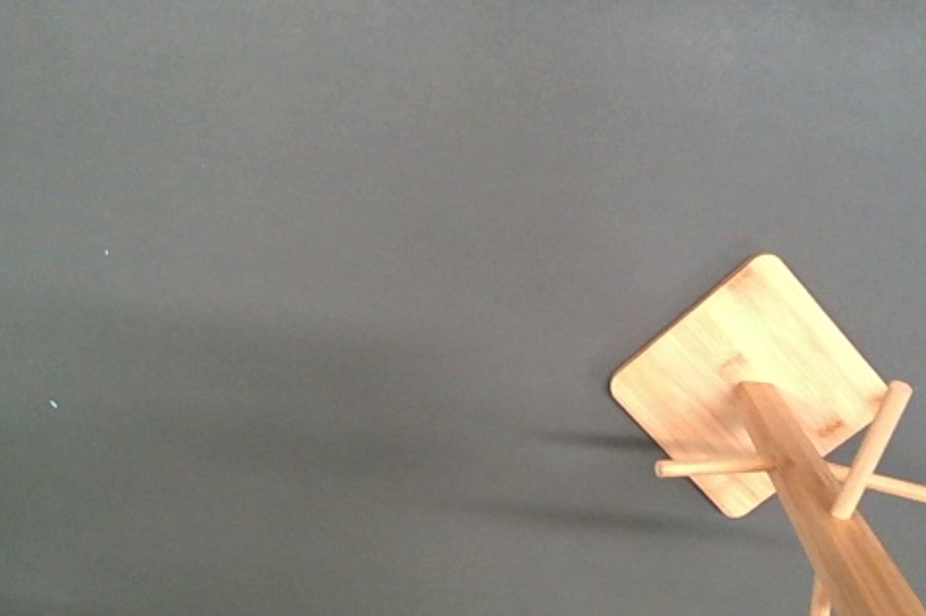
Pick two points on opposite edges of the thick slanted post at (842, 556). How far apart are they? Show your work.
True size ≈ 3.3 cm
Edges: (814, 571), (877, 539)
Apparent size = √((877 - 814)² + (571 - 539)²) = 71 px
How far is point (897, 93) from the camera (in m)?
0.528
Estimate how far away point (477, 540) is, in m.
0.664
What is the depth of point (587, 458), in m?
0.631
